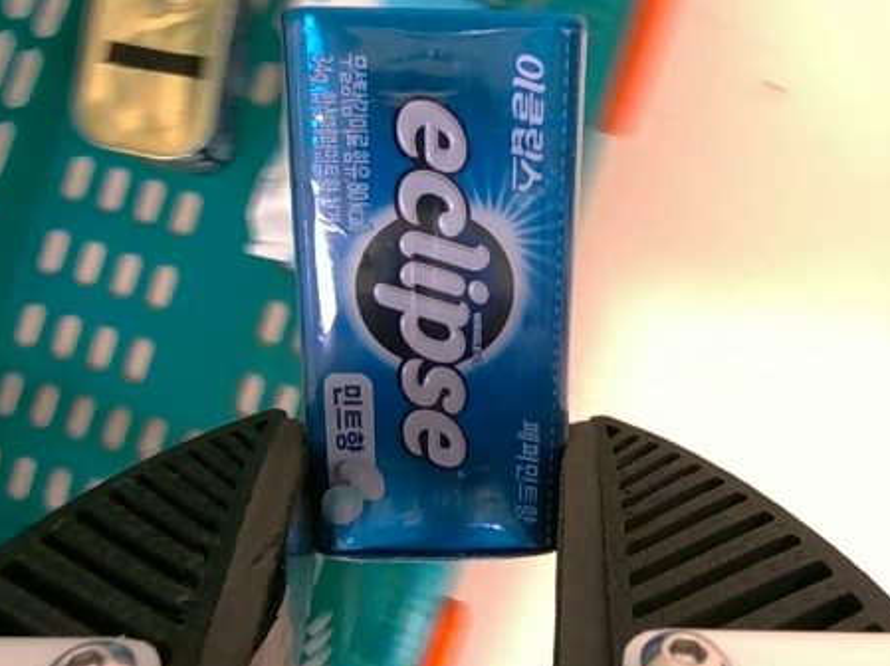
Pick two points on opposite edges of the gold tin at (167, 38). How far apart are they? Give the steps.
Real size ≈ 6.2 cm
Edges: (82, 31), (230, 44)
Apparent size = √((230 - 82)² + (44 - 31)²) = 149 px
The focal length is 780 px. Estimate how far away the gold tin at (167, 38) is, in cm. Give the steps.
Depth = focal length × real size / apparent size = 780 × 6.2 / 149 = 32.5 cm
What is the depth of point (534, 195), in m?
0.106
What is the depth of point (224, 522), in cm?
9.5
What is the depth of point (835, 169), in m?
0.257
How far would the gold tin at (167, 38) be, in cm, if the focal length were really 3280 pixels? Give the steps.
Depth = focal length × real size / apparent size = 3280 × 6.2 / 149 = 136.5 cm
